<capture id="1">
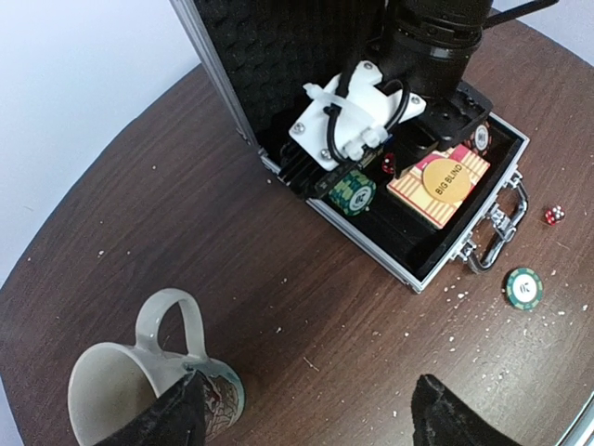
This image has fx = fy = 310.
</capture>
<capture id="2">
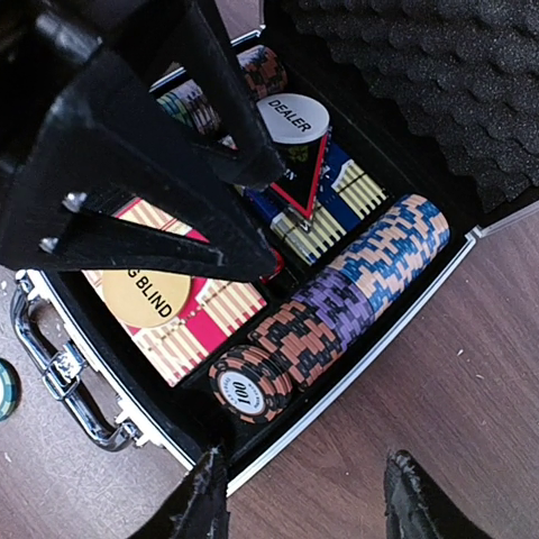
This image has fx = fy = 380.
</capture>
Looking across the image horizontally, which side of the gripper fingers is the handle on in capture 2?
left

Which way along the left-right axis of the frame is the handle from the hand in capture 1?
left

